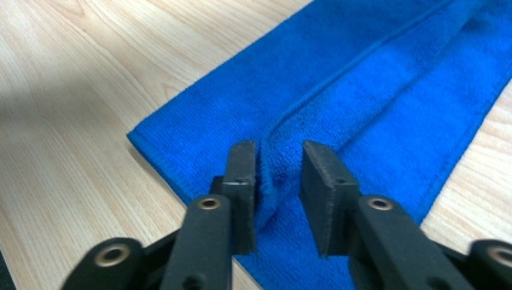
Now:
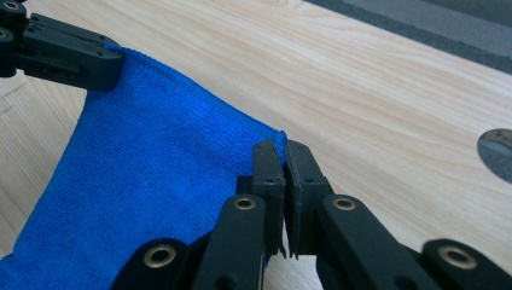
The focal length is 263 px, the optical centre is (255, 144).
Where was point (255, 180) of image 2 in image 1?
on the gripper
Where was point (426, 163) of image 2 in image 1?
out of view
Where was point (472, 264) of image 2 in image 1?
on the gripper
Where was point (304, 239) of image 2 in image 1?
on the gripper
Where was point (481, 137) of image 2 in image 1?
out of view
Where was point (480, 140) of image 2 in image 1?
out of view
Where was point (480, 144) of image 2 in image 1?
out of view
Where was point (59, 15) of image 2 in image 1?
out of view
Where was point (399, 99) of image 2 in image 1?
out of view
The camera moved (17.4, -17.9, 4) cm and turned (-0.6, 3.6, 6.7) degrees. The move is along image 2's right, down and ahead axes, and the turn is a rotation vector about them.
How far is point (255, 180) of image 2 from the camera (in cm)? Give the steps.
In image 1: it moves with the camera, so can't triangulate
Estimated depth: about 7.4 cm
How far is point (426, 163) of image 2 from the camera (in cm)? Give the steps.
In image 1: out of view, so can't triangulate
Estimated depth: about 19.5 cm
